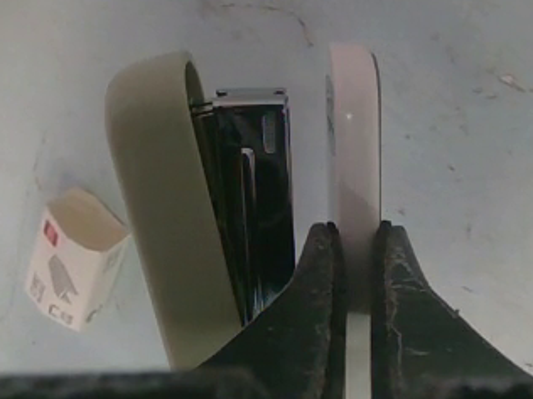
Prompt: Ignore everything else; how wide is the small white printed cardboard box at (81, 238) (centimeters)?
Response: Approximately 3.2 centimeters.

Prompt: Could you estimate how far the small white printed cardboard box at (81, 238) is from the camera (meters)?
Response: Approximately 0.260 meters.

